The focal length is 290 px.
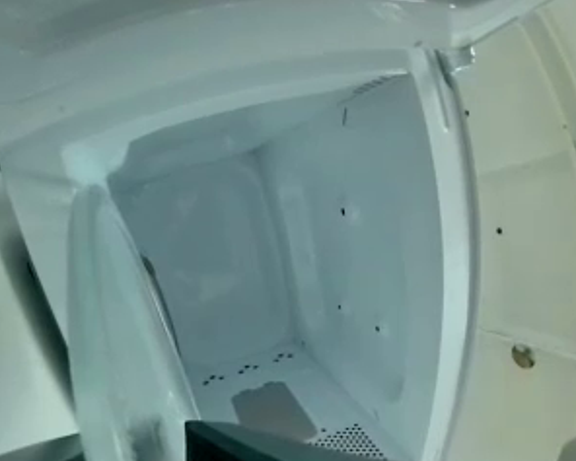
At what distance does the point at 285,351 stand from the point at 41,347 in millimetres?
349

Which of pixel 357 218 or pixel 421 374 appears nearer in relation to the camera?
pixel 421 374

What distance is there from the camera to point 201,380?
0.359m

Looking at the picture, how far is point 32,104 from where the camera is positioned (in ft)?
0.215

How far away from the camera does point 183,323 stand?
0.364 meters

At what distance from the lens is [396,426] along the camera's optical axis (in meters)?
0.238

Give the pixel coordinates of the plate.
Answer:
[129, 417]

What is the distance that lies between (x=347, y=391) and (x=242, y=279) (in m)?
0.190

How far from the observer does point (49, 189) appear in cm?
9.2

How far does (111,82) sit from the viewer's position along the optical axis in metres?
0.080

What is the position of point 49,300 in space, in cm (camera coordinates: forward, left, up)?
(9.3, 9.9, -2.8)

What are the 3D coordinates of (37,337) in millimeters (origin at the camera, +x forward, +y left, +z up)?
(103, 121, -53)

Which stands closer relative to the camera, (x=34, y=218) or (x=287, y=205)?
(x=34, y=218)

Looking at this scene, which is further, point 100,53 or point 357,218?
point 357,218

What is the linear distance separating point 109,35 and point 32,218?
8.0cm

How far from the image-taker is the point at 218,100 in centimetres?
12.5

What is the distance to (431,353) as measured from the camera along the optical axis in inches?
7.77

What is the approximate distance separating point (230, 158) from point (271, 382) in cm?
28.7
